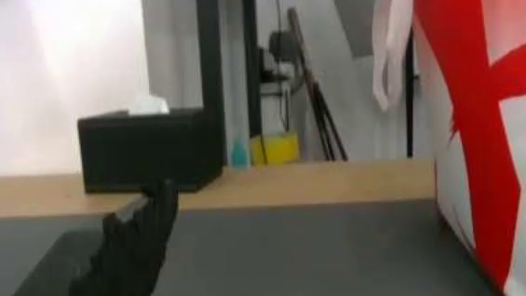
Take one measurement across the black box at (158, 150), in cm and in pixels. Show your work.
True span ≈ 22.6 cm
Edges: (81, 153), (223, 149)
Span in pixels = √((223 - 81)² + (153 - 149)²) = 142 px
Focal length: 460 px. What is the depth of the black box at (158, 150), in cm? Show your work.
Distance from the camera = focal length × true span / span in pixels = 460 × 22.6 / 142 = 73.2 cm
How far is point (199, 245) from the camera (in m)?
0.517
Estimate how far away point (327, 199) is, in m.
0.655
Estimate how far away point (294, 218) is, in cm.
58.2
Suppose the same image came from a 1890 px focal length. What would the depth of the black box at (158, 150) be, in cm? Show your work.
Distance from the camera = focal length × true span / span in pixels = 1890 × 22.6 / 142 = 300.8 cm
